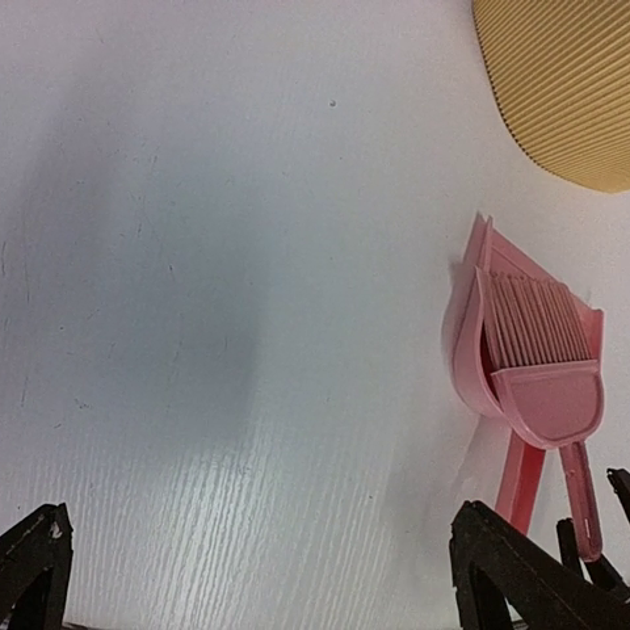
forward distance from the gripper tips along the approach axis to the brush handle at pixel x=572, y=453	101 millimeters
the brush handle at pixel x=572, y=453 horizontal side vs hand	right
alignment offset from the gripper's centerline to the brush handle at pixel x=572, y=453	194 millimeters right; 90 millimeters down
